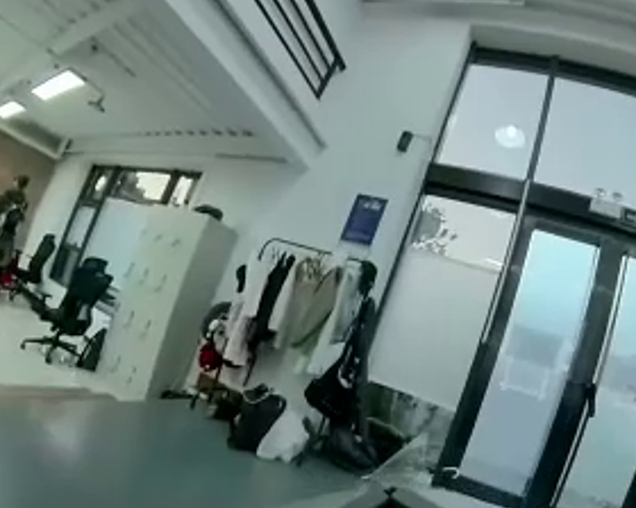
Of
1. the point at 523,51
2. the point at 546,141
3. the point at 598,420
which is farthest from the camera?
the point at 523,51

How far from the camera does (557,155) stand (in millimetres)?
2991

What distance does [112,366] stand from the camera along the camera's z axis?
130.44 inches

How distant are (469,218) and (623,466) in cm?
269.9

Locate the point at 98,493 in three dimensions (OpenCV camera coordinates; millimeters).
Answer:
(-966, 928, 1146)

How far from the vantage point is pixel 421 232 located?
3269mm

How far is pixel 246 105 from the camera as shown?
283.3 cm

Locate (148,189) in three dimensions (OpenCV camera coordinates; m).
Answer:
(-2.571, -1.028, 5.264)

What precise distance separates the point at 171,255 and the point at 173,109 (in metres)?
1.744

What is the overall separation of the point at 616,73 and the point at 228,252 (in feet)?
16.215

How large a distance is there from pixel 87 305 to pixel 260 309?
7.240 feet

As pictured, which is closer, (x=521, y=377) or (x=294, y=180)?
(x=521, y=377)

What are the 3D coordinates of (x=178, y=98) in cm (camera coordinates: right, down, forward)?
(-148.2, -164.9, 359.9)

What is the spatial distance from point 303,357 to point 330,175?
186.1 centimetres

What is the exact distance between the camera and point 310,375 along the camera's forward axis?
8.219ft

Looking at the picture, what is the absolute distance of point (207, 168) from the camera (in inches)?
169.39

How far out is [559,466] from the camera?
6.612 feet

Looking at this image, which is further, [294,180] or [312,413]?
[294,180]

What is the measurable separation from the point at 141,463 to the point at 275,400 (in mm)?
1002

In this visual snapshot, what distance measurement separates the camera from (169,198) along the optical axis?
16.283ft

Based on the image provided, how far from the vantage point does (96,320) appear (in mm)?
4341

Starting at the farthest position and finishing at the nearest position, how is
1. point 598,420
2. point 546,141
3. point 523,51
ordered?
1. point 523,51
2. point 546,141
3. point 598,420

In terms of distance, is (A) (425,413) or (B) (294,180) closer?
(A) (425,413)
